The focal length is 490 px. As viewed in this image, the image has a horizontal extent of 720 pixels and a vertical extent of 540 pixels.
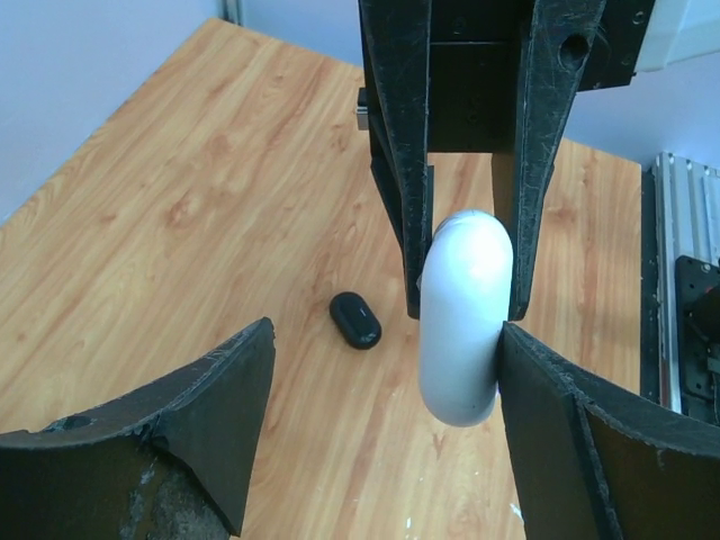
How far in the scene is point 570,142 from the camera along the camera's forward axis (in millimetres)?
725

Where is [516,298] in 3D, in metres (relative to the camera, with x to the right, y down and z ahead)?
(0.049, 0.009, 0.148)

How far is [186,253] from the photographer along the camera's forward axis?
1.772 feet

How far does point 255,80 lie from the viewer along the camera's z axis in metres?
0.706

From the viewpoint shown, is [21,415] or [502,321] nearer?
[502,321]

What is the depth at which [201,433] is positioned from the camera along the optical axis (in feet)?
0.297

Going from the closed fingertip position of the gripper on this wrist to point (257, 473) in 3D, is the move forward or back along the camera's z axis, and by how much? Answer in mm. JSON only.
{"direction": "forward", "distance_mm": 280}

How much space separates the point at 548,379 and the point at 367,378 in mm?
401

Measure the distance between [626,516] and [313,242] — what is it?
0.516 m

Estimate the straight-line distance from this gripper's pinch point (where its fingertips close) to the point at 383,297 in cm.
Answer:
39.2

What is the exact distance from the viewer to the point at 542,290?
57.0 cm

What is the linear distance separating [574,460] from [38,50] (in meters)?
0.606

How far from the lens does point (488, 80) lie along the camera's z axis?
165mm

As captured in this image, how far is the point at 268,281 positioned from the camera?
0.533 m

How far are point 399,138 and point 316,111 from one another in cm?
57.6

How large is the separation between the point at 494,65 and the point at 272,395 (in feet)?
1.252

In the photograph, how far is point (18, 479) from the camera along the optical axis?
0.159 feet

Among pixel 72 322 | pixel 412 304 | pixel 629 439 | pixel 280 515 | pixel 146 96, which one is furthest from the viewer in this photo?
pixel 146 96

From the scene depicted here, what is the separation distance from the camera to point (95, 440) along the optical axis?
0.062m

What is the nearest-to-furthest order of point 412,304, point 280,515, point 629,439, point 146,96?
1. point 629,439
2. point 412,304
3. point 280,515
4. point 146,96

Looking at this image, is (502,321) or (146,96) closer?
(502,321)

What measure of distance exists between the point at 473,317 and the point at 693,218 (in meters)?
0.707

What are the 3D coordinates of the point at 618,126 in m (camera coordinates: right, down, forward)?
(0.403, -0.224, 0.732)

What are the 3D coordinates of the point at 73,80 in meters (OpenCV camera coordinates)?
(-0.317, -0.211, 0.558)

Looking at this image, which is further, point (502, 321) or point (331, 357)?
point (331, 357)

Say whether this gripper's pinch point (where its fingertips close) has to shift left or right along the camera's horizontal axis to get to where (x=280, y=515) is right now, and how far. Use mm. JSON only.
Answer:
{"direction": "left", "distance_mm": 74}

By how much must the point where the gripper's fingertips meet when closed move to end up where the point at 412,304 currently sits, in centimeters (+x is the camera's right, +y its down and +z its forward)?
(1.0, -0.7, 1.2)
